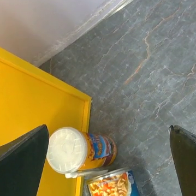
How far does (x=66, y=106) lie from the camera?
39.3 centimetres

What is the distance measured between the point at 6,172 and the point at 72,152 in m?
0.212

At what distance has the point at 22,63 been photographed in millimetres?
290

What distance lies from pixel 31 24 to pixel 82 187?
0.353 metres

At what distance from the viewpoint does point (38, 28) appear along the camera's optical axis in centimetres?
47.8

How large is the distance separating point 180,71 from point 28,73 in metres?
0.276

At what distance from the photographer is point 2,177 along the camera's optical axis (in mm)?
88

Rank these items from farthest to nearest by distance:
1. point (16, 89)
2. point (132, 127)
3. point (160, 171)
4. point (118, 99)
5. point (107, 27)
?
point (107, 27) → point (118, 99) → point (132, 127) → point (160, 171) → point (16, 89)

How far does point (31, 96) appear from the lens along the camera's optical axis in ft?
1.009

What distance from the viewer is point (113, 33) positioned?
19.25 inches

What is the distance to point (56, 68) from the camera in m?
0.534

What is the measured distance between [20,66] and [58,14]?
0.766 ft

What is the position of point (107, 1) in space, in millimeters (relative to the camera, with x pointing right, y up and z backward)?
(23, 221, -498)

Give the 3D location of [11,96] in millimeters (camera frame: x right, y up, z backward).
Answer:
(-109, 1, -275)

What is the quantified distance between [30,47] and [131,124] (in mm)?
298

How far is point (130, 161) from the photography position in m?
0.402

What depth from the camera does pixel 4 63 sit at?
0.878 ft

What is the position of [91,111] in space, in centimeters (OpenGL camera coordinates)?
(-1.4, -2.9, -46.4)

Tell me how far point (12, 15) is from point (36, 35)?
0.071m

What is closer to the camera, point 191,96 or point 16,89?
point 16,89

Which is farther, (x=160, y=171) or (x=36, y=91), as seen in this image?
(x=160, y=171)

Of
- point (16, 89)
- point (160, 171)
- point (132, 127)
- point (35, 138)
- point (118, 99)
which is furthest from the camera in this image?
point (118, 99)

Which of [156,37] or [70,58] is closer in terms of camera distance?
[156,37]
